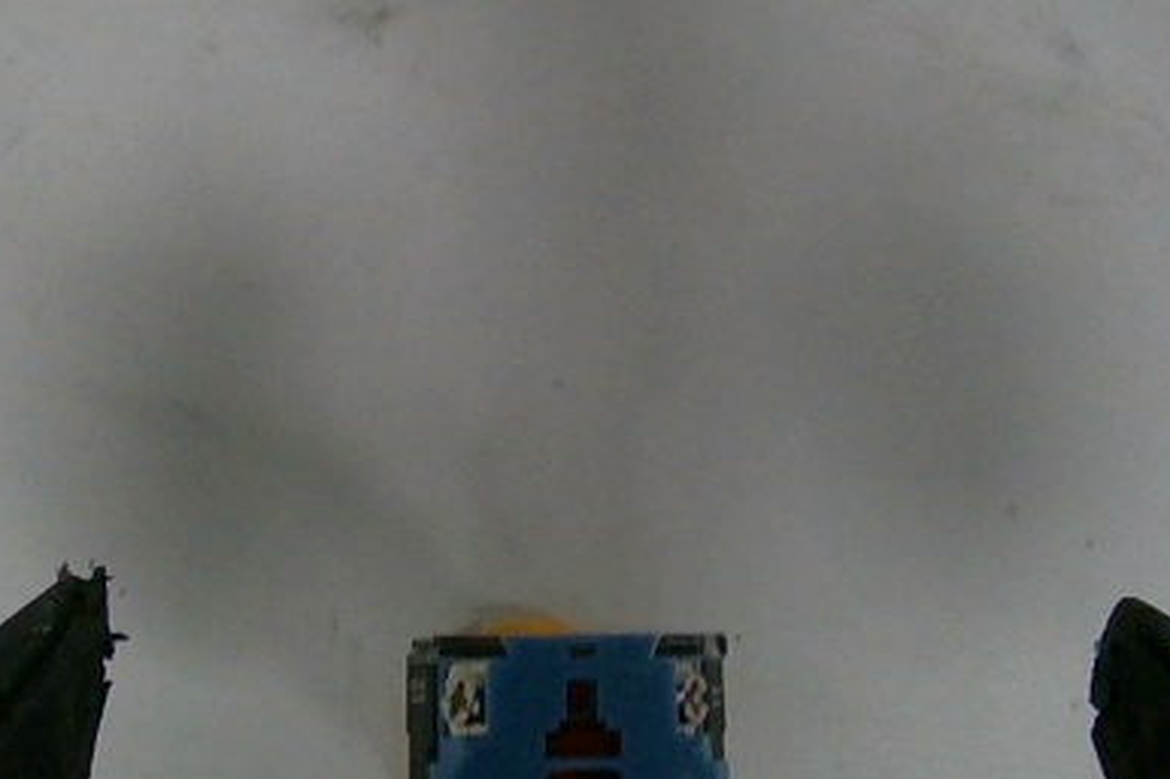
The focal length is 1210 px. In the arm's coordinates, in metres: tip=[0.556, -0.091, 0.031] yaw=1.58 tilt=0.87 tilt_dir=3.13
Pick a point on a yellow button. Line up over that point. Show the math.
Yellow button: at (574, 777)
Going straight down, the gripper lands at: (548, 625)
Offset right in the image ≈ 0.003 m
Offset up in the image ≈ -0.016 m
Image right, in the arm's axes = (cos(yaw), sin(yaw)) = (cos(1.58), sin(1.58)) = (-0.009, 1.000)
Image up, in the arm's axes = (-sin(yaw), cos(yaw)) = (-1.000, -0.009)
Move = offset right × image right + offset up × image up = 0.003 × (-0.009, 1.000) + (-0.016) × (-1.000, -0.009) = (0.016, 0.003) m
New position = tip + move = (0.556, -0.091) + (0.016, 0.003) = (0.572, -0.088) m
Distance to move = √(0.016² + 0.003²) = 0.016 m
Lined up to begin with (within 0.02 m)? 0.016 < 0.02, so yes
